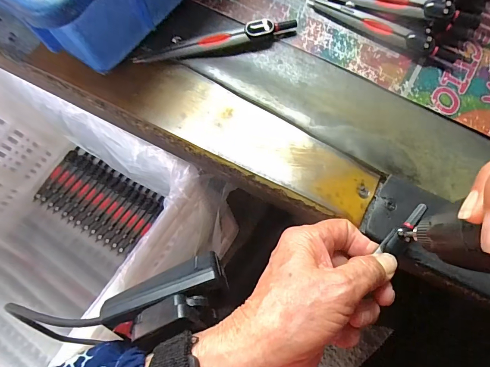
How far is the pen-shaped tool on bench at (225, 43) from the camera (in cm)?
25.6
